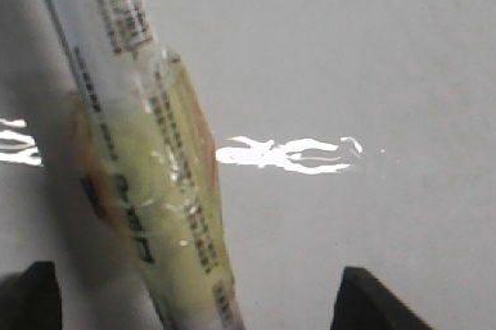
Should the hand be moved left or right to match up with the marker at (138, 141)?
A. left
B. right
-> A. left
